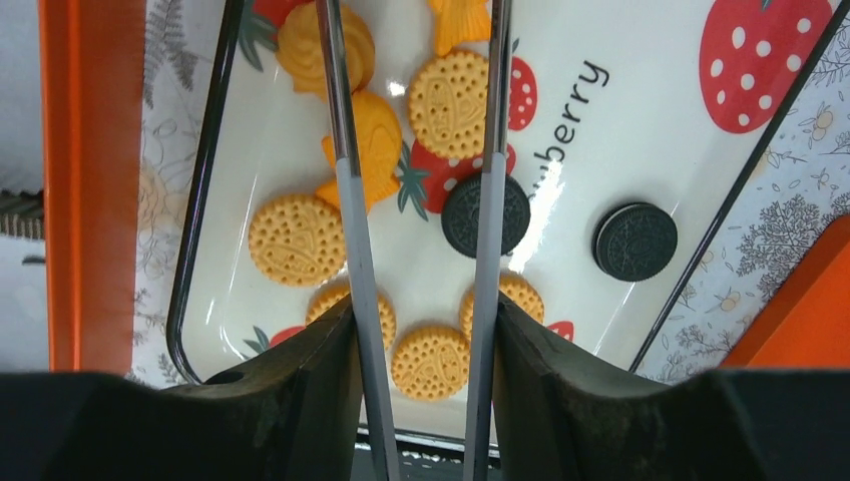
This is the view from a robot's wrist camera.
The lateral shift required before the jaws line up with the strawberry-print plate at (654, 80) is 0.12 meters to the right.
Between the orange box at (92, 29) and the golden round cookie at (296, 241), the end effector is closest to the golden round cookie.
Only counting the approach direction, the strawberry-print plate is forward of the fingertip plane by 0.12 meters.
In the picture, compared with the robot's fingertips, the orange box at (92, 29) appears higher.
